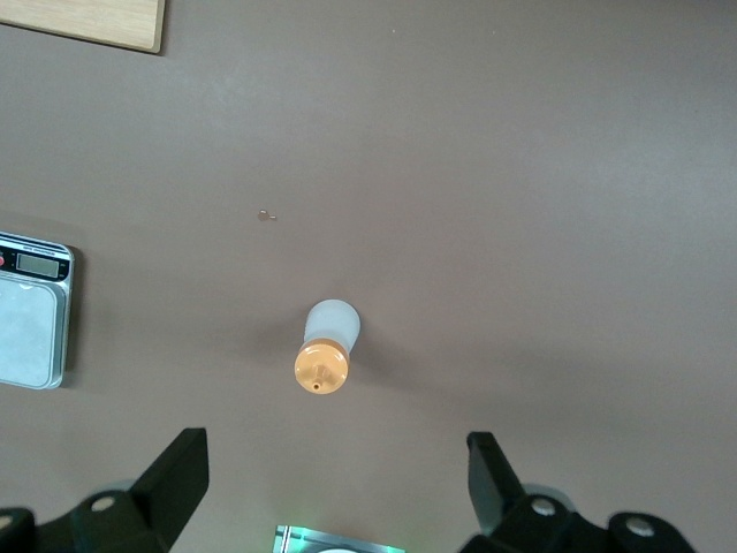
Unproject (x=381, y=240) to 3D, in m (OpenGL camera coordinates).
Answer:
(0.013, 0.049, -0.576)

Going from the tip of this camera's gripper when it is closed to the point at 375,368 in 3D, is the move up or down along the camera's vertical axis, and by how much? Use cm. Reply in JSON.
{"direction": "down", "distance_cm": 6.2}

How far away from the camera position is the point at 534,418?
613 millimetres

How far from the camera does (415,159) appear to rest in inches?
21.93

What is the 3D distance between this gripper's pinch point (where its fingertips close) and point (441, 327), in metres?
0.443

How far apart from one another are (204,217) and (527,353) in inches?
18.27

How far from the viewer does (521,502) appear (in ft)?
0.360

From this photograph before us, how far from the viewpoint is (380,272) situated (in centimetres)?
58.4

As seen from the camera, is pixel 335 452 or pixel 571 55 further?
pixel 335 452

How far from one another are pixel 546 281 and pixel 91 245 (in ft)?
1.982

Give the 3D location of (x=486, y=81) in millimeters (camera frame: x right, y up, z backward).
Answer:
(139, 239, -538)

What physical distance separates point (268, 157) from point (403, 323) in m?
0.276

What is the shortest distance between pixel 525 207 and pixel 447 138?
5.19 inches

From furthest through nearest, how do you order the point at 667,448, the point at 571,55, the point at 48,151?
the point at 667,448 > the point at 48,151 > the point at 571,55

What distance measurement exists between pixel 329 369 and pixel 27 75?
0.534 meters

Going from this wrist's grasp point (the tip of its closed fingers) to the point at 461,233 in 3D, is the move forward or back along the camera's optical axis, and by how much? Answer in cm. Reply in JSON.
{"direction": "forward", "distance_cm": 40.8}

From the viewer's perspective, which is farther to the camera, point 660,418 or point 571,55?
point 660,418

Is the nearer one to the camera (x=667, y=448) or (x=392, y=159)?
(x=392, y=159)

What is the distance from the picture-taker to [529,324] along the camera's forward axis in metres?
0.590

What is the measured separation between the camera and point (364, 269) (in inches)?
22.99

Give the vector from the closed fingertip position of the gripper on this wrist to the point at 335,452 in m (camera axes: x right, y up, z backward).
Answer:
(-0.040, -0.188, -0.470)

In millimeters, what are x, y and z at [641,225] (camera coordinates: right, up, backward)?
(343, 68, -561)

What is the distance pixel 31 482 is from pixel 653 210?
951 millimetres

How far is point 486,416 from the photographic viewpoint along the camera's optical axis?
24.22 inches

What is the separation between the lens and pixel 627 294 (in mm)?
578

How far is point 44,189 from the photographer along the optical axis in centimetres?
58.0

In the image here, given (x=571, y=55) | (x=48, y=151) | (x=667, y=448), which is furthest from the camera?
(x=667, y=448)
